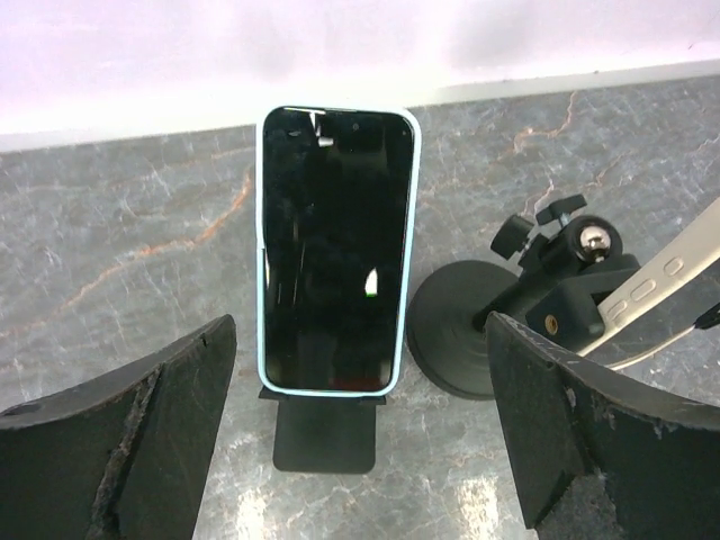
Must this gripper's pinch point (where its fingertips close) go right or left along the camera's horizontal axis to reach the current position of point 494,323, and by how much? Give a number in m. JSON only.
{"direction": "right", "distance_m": 0.043}

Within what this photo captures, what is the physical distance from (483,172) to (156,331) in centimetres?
31.4

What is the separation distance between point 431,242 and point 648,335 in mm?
211

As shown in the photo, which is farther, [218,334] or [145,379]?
[218,334]

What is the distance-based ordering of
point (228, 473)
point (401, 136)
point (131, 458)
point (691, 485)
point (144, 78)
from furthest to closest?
point (144, 78) > point (228, 473) > point (401, 136) > point (131, 458) > point (691, 485)

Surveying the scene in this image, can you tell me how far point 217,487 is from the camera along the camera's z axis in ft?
1.003

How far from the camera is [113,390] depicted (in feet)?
0.280

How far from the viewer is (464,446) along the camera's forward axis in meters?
0.326

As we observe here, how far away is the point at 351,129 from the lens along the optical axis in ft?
0.658

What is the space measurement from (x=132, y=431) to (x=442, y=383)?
0.274m

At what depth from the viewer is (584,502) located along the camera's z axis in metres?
0.084

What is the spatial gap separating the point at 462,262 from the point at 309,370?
181 millimetres

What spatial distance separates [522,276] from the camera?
247mm

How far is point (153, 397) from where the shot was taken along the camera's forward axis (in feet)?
0.298

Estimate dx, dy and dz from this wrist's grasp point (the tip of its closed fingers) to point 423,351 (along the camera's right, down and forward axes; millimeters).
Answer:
(45, 42, 186)

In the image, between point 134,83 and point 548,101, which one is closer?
point 134,83

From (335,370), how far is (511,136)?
311 millimetres

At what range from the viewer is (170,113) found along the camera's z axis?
16.19 inches

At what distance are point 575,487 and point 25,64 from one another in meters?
0.462

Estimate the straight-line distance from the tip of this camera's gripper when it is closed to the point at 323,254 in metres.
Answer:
0.078

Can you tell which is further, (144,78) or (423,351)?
(144,78)

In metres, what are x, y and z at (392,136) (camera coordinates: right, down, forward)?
(0.012, -0.061, 0.200)

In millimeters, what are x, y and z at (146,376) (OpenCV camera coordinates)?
(-47, 22, 93)

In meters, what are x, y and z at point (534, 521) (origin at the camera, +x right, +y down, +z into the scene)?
(0.042, 0.062, 0.108)

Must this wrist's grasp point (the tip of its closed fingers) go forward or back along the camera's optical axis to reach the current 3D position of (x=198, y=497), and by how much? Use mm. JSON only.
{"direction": "back", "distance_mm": 34}

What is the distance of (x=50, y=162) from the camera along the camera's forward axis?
1.274 feet

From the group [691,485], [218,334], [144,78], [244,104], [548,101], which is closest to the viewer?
[691,485]
